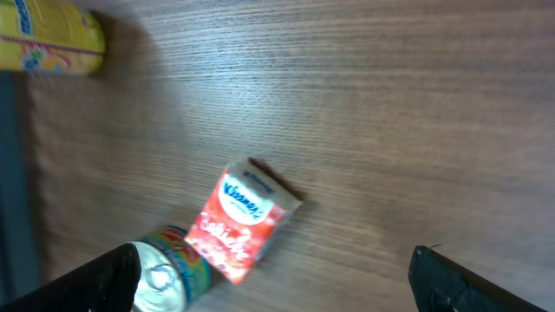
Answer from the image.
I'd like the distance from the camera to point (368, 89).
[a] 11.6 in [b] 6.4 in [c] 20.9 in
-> [b] 6.4 in
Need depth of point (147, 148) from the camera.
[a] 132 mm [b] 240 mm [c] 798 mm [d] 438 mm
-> [b] 240 mm
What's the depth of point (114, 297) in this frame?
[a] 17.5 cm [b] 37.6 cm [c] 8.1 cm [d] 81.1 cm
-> [c] 8.1 cm
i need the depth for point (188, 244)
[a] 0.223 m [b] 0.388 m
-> [a] 0.223 m
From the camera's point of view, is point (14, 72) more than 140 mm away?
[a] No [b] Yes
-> [b] Yes
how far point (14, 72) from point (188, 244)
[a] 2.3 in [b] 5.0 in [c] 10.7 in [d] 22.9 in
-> [c] 10.7 in
